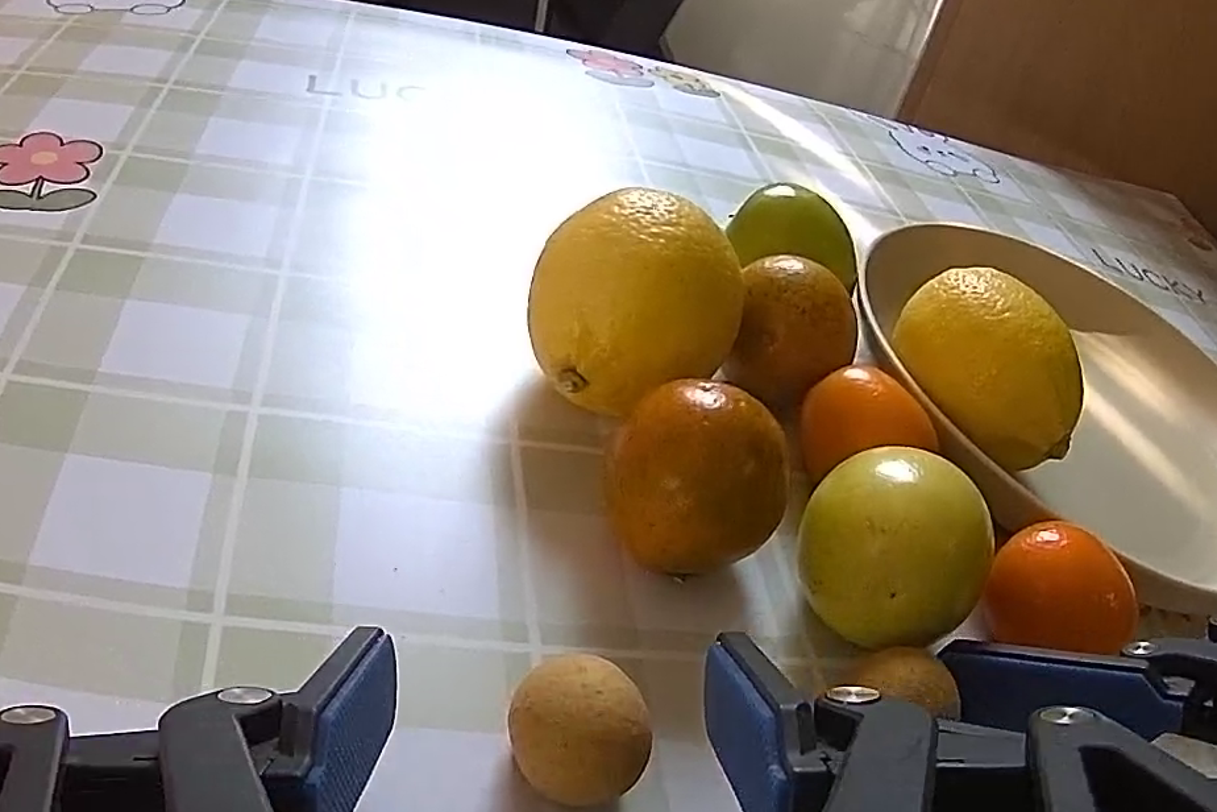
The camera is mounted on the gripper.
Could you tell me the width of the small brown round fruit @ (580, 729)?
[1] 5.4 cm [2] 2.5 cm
[2]
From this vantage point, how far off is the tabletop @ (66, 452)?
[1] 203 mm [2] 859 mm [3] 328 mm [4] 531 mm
[1]
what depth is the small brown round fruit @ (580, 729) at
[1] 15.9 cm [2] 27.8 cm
[1]
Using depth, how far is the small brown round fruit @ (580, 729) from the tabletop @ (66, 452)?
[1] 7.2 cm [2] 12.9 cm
[2]
